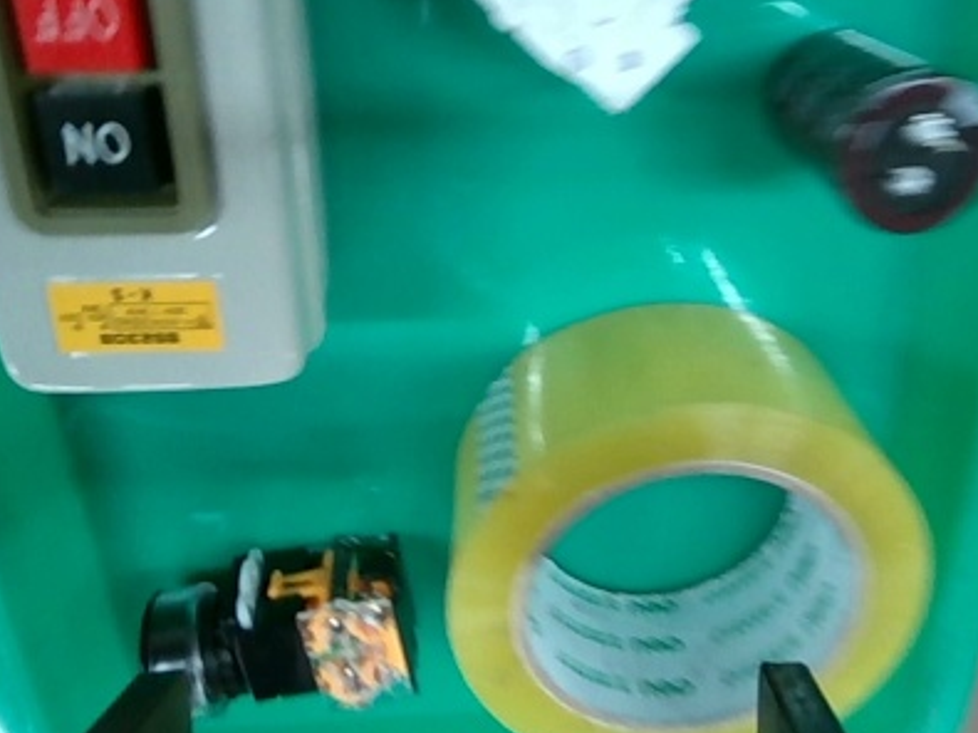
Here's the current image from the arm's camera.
Operator: Were the black button seen at (885, 127) and the tape swapped, would the camera then see the black button seen at (885, 127) to the left or right of the tape?
Robot: left
Operator: Where would the tape land, bottom or top, once the image is given a quarter-turn counterclockwise?
Robot: top
